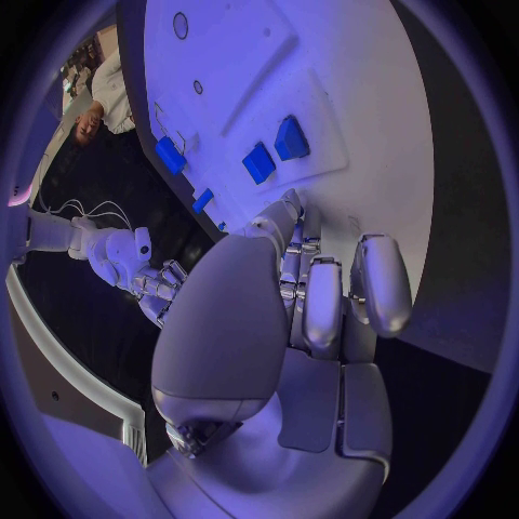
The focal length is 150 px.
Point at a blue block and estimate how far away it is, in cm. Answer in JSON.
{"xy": [291, 143], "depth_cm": 7.4}
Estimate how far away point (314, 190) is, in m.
0.11
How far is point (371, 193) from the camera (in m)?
0.08
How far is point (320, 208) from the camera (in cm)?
11.7
